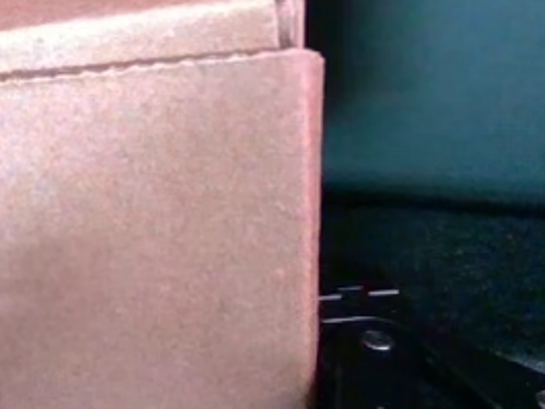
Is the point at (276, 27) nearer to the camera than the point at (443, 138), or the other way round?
Going with the point at (276, 27).

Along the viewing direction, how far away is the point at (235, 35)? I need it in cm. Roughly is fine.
10 centimetres or so.

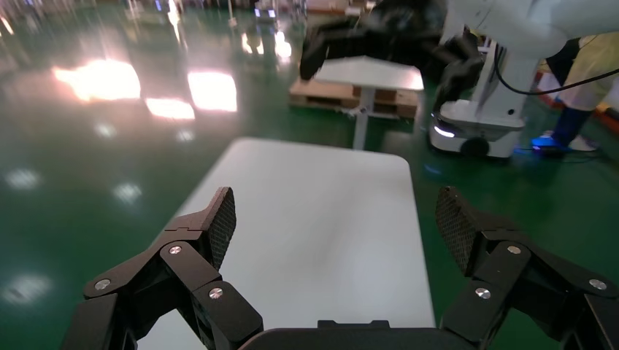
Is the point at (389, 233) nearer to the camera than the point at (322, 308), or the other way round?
Going with the point at (322, 308).

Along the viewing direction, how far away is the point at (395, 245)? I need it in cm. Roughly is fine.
70 centimetres or so.

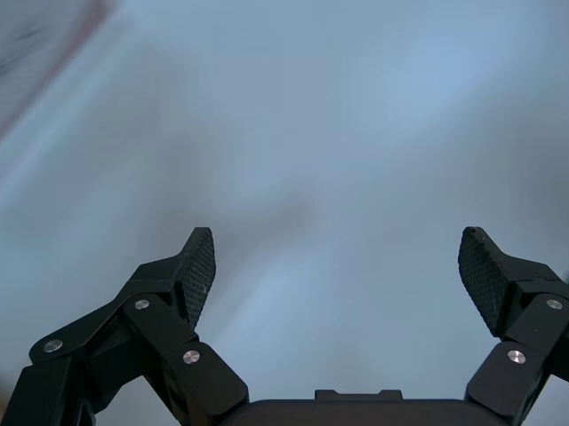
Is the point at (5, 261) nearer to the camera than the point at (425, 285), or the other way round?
Going with the point at (5, 261).

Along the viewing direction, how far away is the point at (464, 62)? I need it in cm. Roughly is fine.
39 centimetres or so.

